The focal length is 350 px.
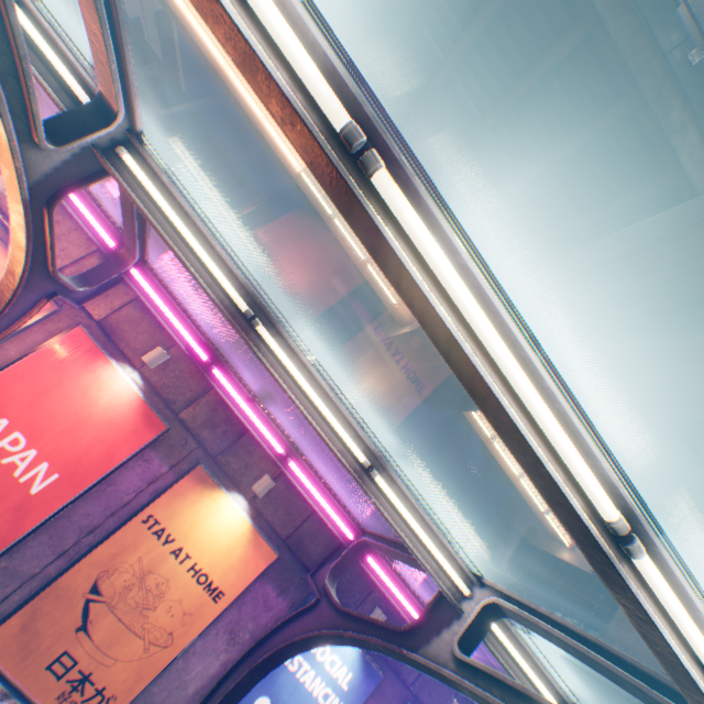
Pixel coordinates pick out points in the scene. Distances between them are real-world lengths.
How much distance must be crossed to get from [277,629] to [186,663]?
7.21 feet

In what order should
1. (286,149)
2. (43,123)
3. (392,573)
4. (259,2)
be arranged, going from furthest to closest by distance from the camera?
1. (286,149)
2. (392,573)
3. (43,123)
4. (259,2)

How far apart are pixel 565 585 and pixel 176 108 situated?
4221 centimetres

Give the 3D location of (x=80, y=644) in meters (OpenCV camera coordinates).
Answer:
(-4.89, 5.27, 6.35)

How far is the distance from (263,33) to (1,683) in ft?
32.7

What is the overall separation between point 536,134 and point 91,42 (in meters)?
9.63

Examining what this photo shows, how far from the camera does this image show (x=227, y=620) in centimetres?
729

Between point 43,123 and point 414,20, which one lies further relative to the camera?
point 414,20

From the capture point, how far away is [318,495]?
710 cm

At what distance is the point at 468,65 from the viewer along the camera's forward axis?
910 centimetres

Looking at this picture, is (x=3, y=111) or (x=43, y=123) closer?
(x=3, y=111)

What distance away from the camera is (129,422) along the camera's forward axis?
6.94 m

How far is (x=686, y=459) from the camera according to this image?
11.5 m

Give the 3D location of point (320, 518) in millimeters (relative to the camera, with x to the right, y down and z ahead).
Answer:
(-722, 3836, 8102)

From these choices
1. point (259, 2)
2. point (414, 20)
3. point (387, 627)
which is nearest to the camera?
point (259, 2)

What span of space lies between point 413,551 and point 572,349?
251 inches

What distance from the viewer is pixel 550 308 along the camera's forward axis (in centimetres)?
880

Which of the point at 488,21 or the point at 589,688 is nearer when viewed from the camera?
the point at 488,21

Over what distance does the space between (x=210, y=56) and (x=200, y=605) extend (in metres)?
19.5

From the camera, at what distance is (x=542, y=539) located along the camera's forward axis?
18953 mm

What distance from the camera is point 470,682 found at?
148 inches

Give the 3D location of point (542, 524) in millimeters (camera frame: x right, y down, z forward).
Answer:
(10090, 9101, 18609)

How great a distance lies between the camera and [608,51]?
6.91 m
